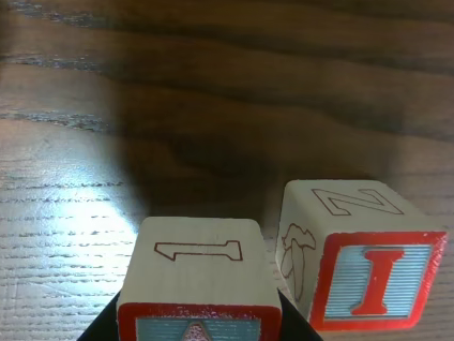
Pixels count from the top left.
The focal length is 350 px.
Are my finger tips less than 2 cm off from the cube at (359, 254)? No.
